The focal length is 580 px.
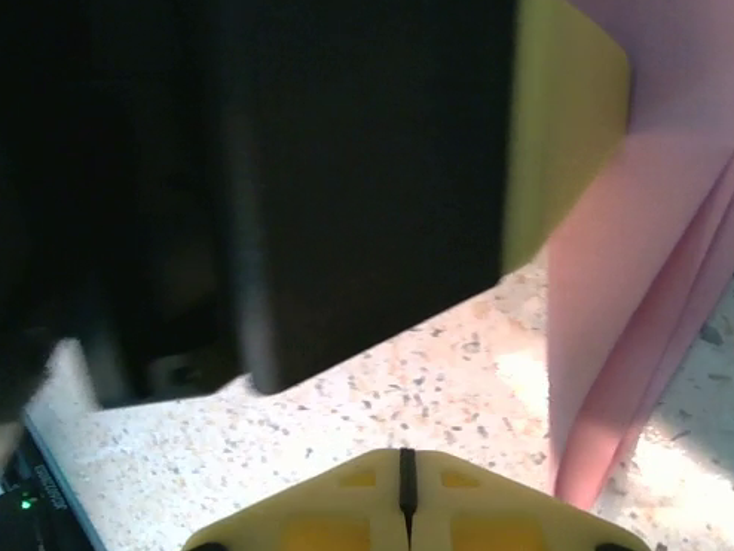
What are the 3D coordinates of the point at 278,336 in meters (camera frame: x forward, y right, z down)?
(0.069, -0.010, 0.007)

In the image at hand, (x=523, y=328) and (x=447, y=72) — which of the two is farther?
(x=523, y=328)

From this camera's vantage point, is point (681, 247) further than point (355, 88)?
Yes

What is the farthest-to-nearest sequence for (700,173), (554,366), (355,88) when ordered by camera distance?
(554,366), (700,173), (355,88)

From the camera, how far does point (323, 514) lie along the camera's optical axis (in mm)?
71

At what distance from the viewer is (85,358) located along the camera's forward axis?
73 millimetres

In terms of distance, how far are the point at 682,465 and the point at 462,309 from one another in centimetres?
5.1

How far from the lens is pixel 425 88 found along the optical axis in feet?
0.201

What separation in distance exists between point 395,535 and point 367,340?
2.2cm

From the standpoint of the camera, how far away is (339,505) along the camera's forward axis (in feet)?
0.237

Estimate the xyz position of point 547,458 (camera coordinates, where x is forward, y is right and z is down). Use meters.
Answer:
(0.117, 0.037, 0.037)

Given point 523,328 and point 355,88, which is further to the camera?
point 523,328

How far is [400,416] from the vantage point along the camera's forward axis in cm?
14.7

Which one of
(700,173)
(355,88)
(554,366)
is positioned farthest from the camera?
(554,366)

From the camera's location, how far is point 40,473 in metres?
0.410

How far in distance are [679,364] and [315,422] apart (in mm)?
108

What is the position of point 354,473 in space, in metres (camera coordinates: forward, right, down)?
(0.082, -0.002, 0.028)

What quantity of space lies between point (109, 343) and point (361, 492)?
3.7cm

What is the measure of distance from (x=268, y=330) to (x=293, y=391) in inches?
4.55

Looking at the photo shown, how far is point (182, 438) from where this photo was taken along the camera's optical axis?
0.246 metres

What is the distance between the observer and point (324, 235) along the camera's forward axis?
65mm

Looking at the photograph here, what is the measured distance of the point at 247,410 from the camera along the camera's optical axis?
20.2 cm

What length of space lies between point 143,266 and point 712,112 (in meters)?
0.084
